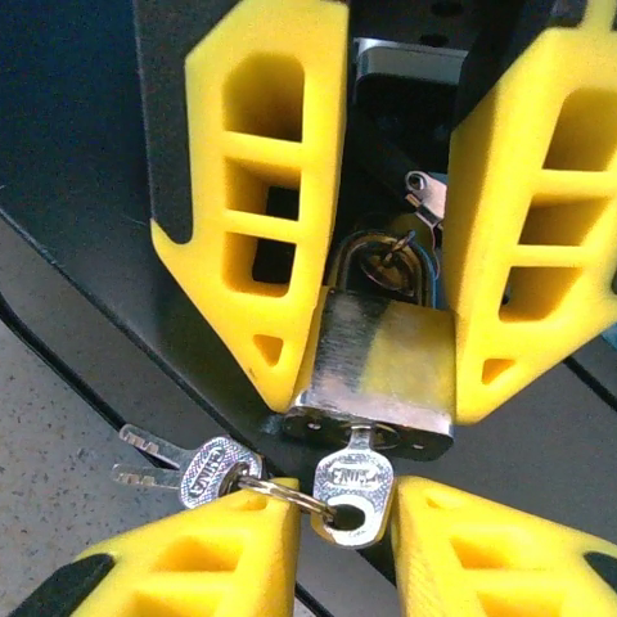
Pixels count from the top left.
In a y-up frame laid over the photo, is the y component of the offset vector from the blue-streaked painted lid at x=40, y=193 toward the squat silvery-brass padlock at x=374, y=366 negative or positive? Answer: Negative
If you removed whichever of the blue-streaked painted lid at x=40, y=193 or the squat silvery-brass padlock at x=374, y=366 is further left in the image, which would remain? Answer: The squat silvery-brass padlock
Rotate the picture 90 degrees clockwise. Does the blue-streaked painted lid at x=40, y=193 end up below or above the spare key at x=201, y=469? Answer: Above
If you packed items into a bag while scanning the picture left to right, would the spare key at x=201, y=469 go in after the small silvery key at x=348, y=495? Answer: No
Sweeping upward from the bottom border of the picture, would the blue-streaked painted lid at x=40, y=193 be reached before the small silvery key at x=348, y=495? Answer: No
